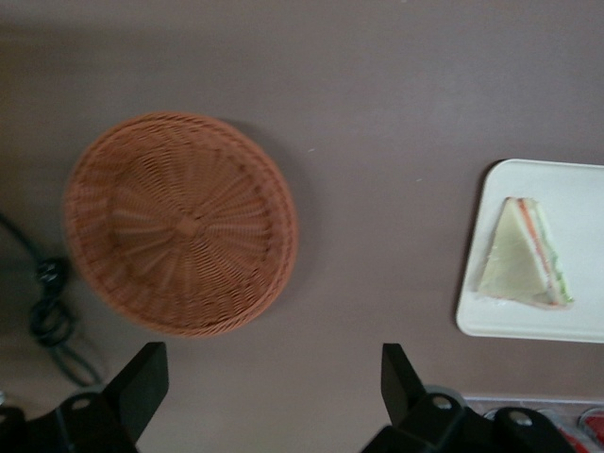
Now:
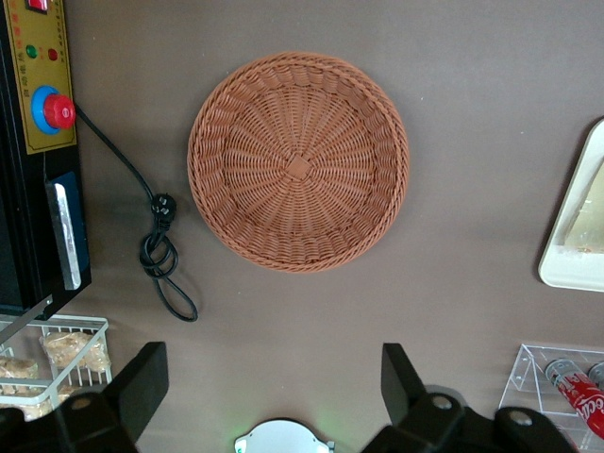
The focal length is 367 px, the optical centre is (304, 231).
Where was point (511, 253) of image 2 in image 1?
[426, 302]
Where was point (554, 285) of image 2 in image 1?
[474, 334]
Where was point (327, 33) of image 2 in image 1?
[205, 89]
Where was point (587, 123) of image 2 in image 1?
[483, 167]
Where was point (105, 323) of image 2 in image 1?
[1, 397]
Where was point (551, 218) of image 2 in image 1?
[462, 264]
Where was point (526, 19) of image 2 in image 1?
[405, 70]
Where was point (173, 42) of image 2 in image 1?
[47, 104]
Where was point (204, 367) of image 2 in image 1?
hidden
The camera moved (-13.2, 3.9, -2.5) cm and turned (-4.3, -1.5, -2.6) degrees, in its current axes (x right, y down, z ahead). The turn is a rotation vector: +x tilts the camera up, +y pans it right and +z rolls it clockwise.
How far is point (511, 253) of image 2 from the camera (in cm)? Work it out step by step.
Match in image 1: (426, 302)
Lens distortion: small
Without the rotation = (426, 302) rotated by (4.3, 1.5, 2.6) degrees = (432, 280)
Shift in x = 432 - 511 = -79 px
Pixels from centre = 432 - 304 = 128 px
Depth = (focal length * move right - pixels from centre * move ahead) / shift = (367 * (-13.2) - 128 * (-2.5)) / (-79) = (-4844.4 - (-320)) / (-79) = -4524.4 / (-79) = 57.3 cm
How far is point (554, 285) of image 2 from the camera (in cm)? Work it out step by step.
Match in image 1: (474, 334)
Lens distortion: small
Without the rotation = (474, 334) rotated by (4.3, 1.5, 2.6) degrees = (478, 314)
Shift in x = 478 - 554 = -76 px
Pixels from centre = 478 - 304 = 174 px
Depth = (focal length * move right - pixels from centre * move ahead) / shift = (367 * (-13.2) - 174 * (-2.5)) / (-76) = (-4844.4 - (-435)) / (-76) = -4409.4 / (-76) = 58.0 cm
